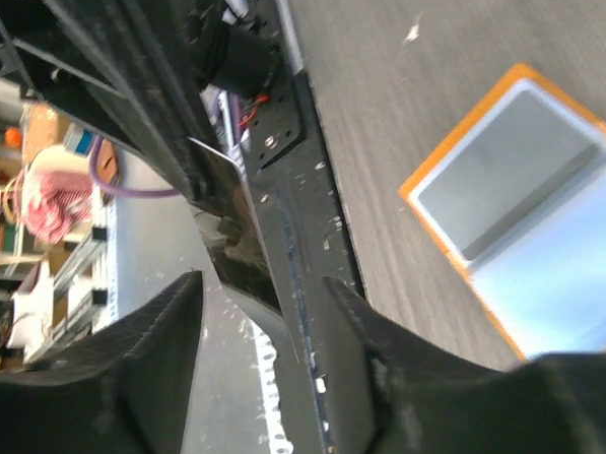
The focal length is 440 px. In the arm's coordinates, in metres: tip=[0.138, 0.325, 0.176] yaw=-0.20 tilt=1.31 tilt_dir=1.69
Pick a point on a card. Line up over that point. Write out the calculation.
Card: pixel (225, 225)
Where the gripper would land: (258, 281)
Error right in the image ≈ 0.006 m, ignoring height (the point only appears left of the landing spot because of the viewpoint)
Error up in the image ≈ 0.015 m
Image right, in the arm's axes = (cos(yaw), sin(yaw)) = (cos(-0.20), sin(-0.20)) = (0.980, -0.199)
Image up, in the arm's axes = (-sin(yaw), cos(yaw)) = (0.199, 0.980)
Move = error right * image right + error up * image up = 0.006 * (0.980, -0.199) + 0.015 * (0.199, 0.980) = (0.009, 0.014) m
Goal = tip + move = (0.138, 0.325) + (0.009, 0.014) = (0.147, 0.339) m
Distance to move = sqrt(0.009^2 + 0.014^2) = 0.017 m
Lined up before moving (within 0.02 m)? 0.017 < 0.02, so yes
